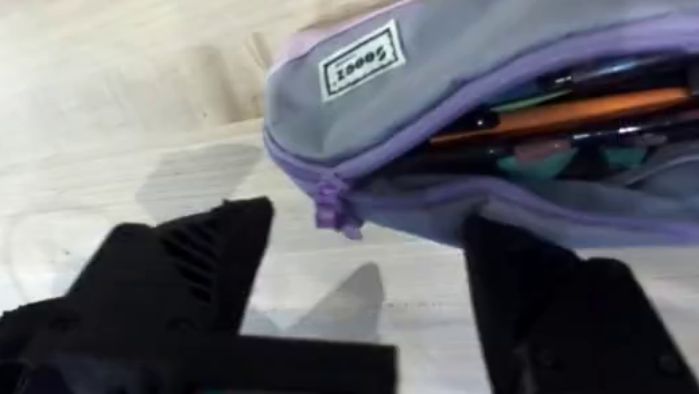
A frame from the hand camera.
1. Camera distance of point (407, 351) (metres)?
0.348 metres
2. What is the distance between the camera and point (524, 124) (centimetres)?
20.8 centimetres
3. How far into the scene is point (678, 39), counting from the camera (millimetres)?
129 millimetres
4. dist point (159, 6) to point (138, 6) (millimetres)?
13 millimetres
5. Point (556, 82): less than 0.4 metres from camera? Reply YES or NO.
YES
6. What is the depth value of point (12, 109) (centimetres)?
31.9 centimetres
